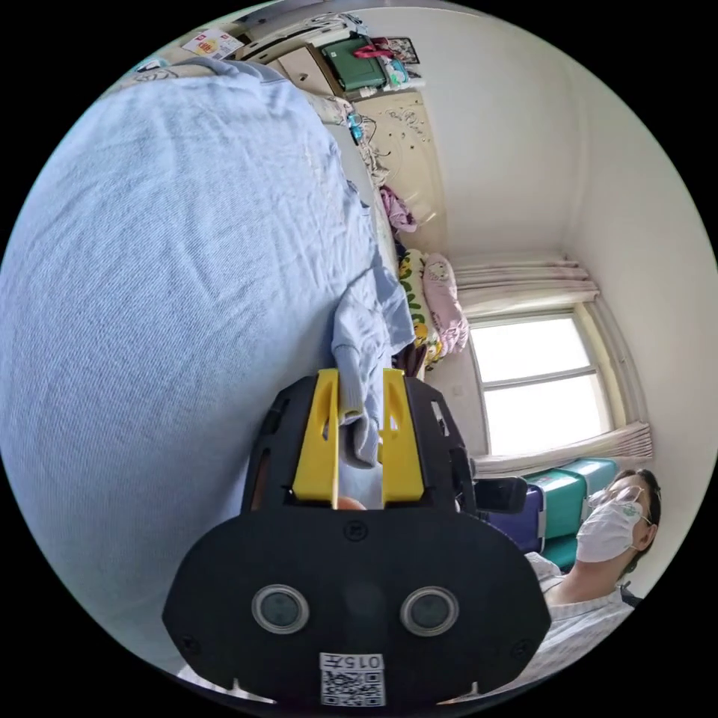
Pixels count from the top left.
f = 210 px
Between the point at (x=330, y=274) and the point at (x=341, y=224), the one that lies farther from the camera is the point at (x=341, y=224).
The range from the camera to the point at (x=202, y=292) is 8.1 cm.
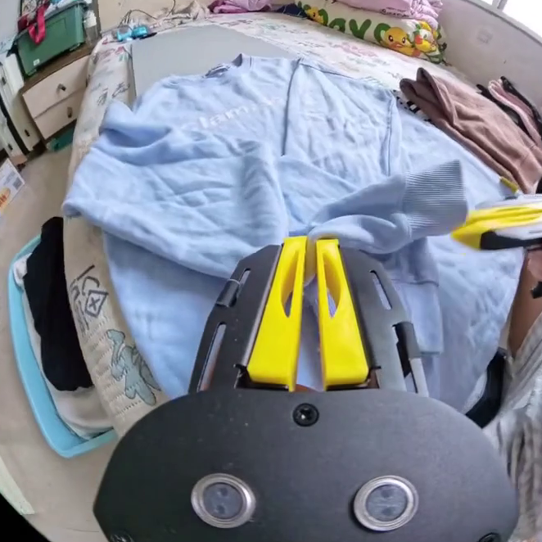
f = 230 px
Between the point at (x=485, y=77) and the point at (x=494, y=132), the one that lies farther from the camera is the point at (x=485, y=77).
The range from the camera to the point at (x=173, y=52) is 52.8 cm.
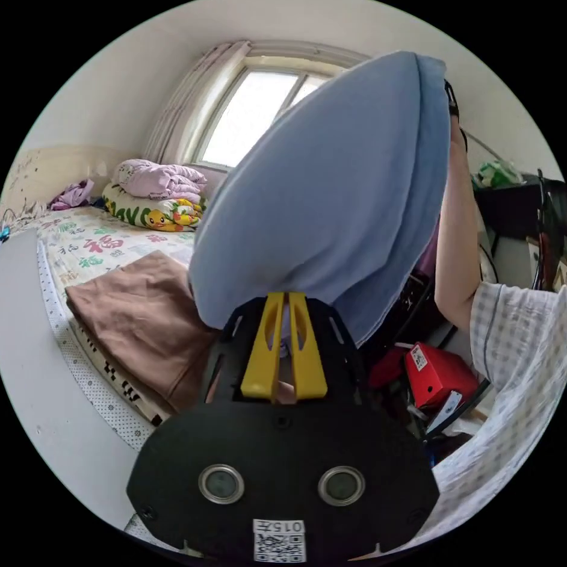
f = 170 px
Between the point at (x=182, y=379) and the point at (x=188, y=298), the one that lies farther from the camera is the point at (x=188, y=298).
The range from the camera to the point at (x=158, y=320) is 29.6 cm.
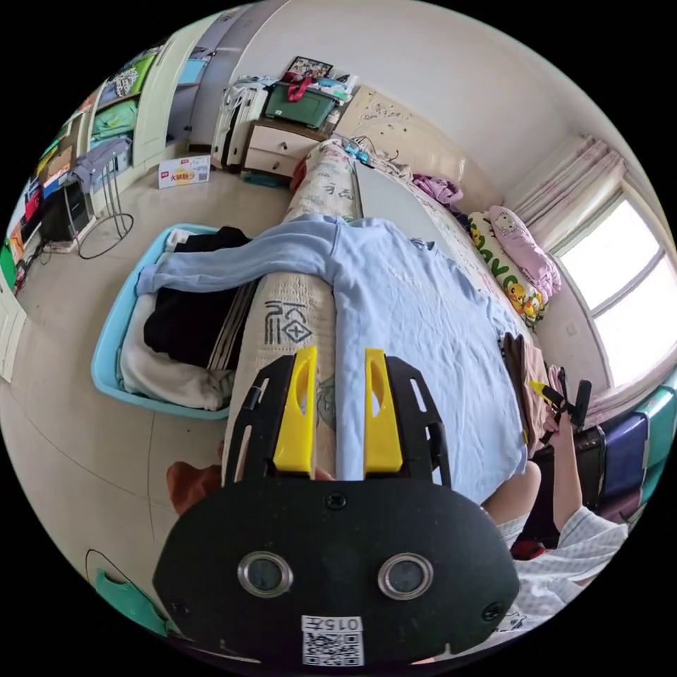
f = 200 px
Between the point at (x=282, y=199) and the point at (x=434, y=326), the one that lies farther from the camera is the point at (x=282, y=199).
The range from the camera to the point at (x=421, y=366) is 32.3 cm.
